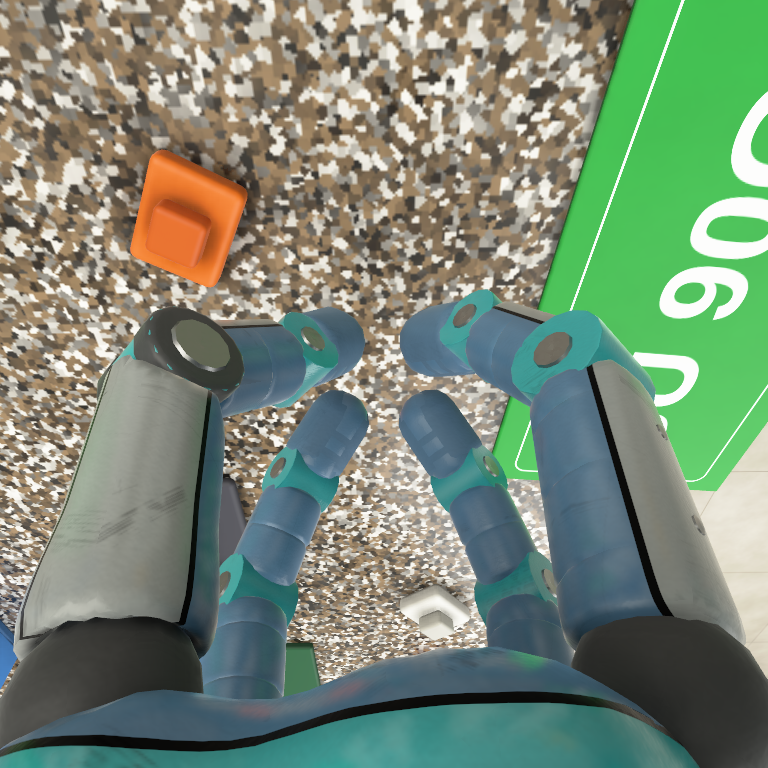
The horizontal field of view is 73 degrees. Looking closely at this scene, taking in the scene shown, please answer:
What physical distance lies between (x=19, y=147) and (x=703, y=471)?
412 millimetres

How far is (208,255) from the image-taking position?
9.17 inches

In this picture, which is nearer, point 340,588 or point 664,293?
point 664,293

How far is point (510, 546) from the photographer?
0.363 feet

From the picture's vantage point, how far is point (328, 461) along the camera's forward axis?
0.123 m

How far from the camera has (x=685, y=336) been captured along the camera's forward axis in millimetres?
273

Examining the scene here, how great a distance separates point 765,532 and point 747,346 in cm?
175.5

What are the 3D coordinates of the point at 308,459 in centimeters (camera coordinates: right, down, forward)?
(-1.8, 1.8, 12.2)

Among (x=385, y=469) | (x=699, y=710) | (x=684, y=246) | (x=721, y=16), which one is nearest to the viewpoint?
(x=699, y=710)

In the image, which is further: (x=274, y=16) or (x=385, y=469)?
(x=385, y=469)

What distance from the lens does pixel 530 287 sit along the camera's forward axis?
259 mm

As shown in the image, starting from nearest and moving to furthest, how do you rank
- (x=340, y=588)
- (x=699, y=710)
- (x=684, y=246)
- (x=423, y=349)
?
(x=699, y=710) < (x=423, y=349) < (x=684, y=246) < (x=340, y=588)

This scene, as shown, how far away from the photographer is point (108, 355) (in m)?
0.283

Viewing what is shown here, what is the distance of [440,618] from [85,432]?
0.967 feet

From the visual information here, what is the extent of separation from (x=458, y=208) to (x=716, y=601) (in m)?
0.213

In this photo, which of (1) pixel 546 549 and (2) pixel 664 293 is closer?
(2) pixel 664 293

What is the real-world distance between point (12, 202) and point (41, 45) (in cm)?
7.0

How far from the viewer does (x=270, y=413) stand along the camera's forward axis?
0.309 meters

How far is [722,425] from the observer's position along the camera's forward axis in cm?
31.2

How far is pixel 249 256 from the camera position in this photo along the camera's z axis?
248mm

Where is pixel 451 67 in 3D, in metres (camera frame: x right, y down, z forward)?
(0.026, -0.123, 0.201)

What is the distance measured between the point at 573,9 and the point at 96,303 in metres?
0.248

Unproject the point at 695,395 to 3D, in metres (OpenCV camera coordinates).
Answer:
(0.179, 0.007, 0.297)
